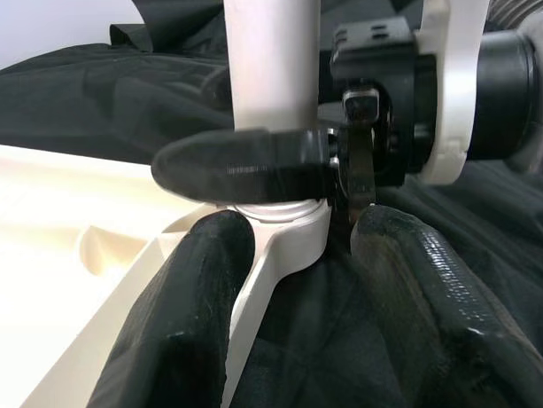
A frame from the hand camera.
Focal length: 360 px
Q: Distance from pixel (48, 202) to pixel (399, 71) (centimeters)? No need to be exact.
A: 21 centimeters.
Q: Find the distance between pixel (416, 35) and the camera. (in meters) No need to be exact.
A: 0.12 meters.
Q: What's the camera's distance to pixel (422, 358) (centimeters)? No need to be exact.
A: 6 centimeters.
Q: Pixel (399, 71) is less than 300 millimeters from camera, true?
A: Yes.
